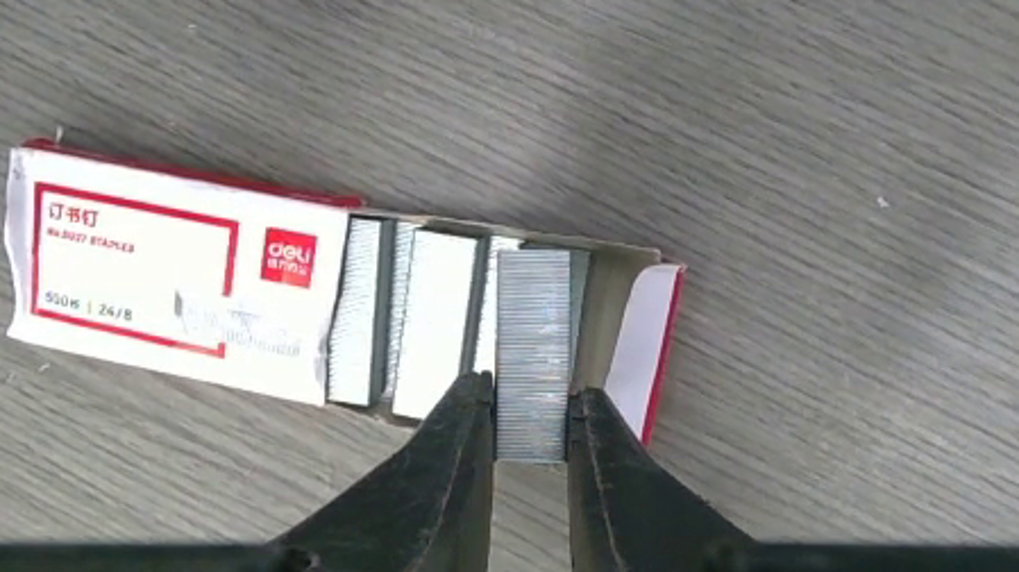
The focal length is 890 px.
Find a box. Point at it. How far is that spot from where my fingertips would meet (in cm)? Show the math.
Where the fingertips would meet: pixel (529, 406), depth ≈ 14.9 cm
Box: pixel (171, 271), depth ≈ 16.7 cm
Ahead = object depth - fingertip depth = 16.7 - 14.9 = 1.8 cm
Right of the fingertips ≈ -6.8 cm
Down from the fingertips ≈ -2.3 cm
Distance = √(ahead² + right² + down²) = √(1.8² + (-6.8)² + (-2.3)²) = 7.4 cm
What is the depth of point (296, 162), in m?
0.172
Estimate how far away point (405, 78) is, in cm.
16.6
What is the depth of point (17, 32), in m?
0.176
